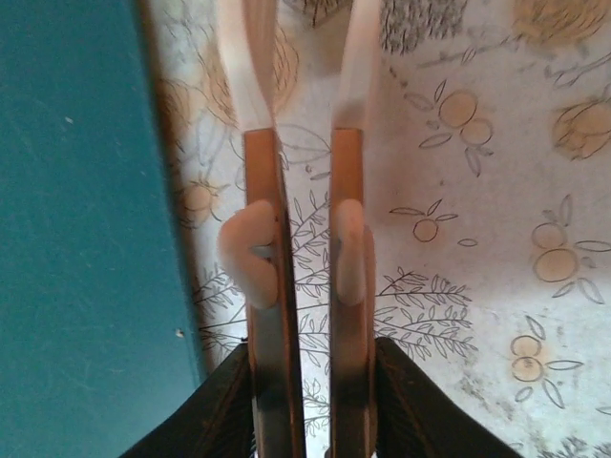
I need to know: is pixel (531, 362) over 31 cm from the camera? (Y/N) N
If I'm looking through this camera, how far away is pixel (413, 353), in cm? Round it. 13 cm
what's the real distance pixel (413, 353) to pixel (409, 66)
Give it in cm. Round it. 10 cm
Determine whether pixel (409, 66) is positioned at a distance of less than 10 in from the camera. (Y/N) Y
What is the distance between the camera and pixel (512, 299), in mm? 125 mm
